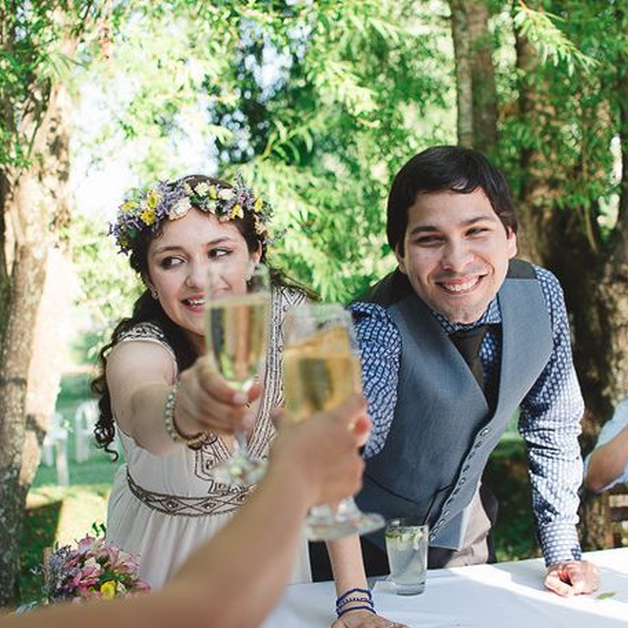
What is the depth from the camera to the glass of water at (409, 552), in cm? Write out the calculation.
Edge pixels: (405, 520), (405, 595)
True size parallel to the image plane ≈ 19.7 cm
Size in the image = 595 − 520 = 75 px
Focal length ≈ 910 px
Depth = focal length × true size ÷ size in the image = 910 × 19.7 ÷ 75 = 239.0 cm
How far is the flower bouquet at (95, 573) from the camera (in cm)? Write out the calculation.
Edge pixels: (44, 595), (148, 586)
True size parallel to the image plane ≈ 23.4 cm
Size in the image = √((148 − 44)² + (595 − 586)²) = 104 px
Depth = focal length × true size ÷ size in the image = 910 × 23.4 ÷ 104 = 204.8 cm
